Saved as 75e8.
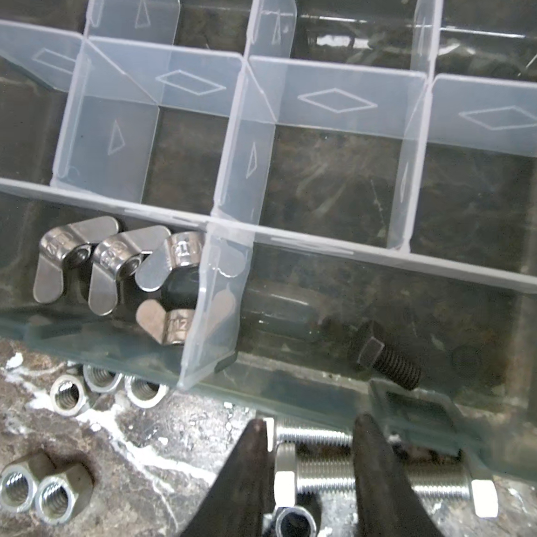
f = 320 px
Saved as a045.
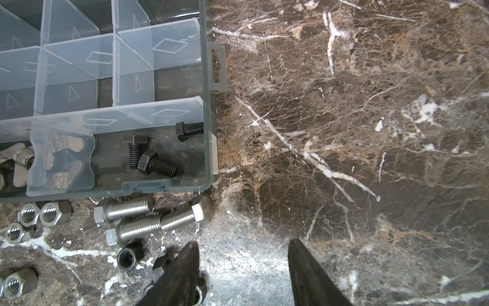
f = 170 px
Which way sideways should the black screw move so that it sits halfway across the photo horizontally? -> right
